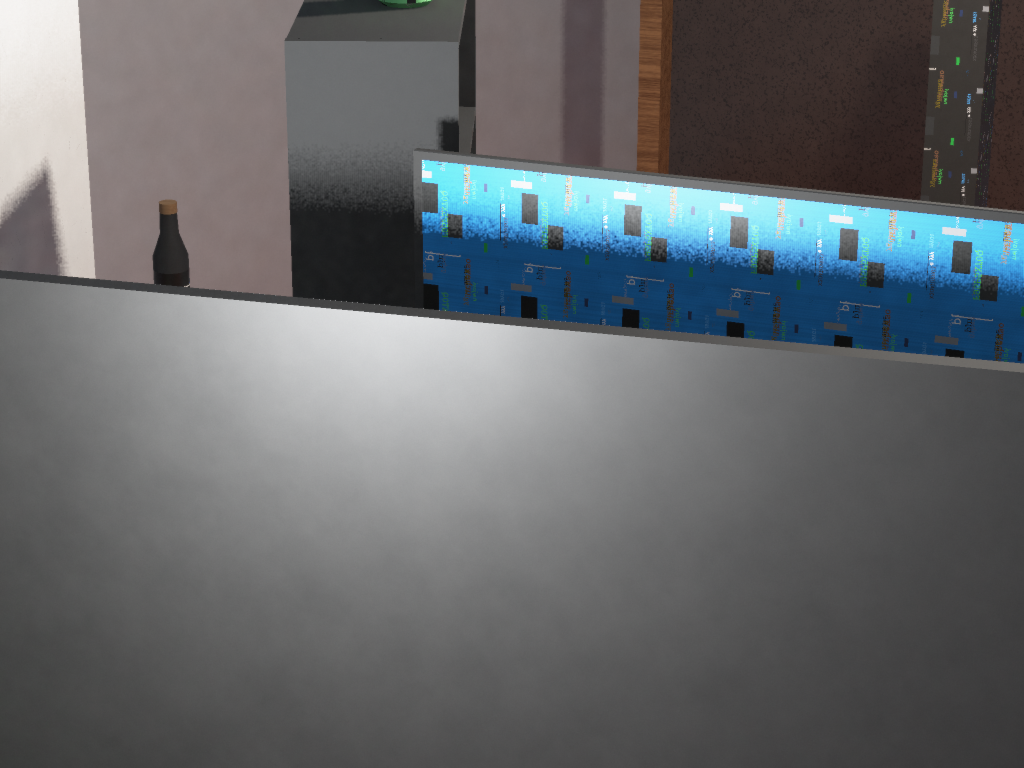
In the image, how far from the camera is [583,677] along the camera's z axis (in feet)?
6.604

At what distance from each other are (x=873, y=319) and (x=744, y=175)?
182.80 inches

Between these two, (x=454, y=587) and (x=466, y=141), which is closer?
(x=454, y=587)

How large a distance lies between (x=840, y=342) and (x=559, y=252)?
0.276m

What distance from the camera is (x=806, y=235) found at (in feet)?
7.031

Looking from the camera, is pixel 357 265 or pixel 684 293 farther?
pixel 357 265

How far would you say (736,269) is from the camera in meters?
2.178

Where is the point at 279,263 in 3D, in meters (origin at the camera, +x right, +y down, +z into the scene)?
(-0.570, -0.295, 5.872)

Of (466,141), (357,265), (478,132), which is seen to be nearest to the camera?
(357,265)

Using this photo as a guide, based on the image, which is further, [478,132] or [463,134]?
[478,132]

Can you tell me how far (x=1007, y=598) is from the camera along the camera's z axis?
6.194ft

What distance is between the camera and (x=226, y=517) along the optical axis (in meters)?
2.050

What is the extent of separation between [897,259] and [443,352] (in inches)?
17.45

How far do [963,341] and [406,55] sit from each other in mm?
609

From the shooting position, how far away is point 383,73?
2328 mm

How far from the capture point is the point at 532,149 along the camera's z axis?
6503 mm

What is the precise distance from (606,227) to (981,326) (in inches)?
13.93

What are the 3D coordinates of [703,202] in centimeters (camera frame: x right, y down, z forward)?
(17.3, -16.4, 216.8)

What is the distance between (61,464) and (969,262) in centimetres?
81.0

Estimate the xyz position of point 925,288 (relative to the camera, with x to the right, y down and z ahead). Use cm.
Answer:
(36.6, -8.5, 212.0)

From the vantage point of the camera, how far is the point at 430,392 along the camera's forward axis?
1957 millimetres

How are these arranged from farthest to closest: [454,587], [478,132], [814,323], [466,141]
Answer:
1. [478,132]
2. [466,141]
3. [814,323]
4. [454,587]

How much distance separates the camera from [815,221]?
213.6 centimetres
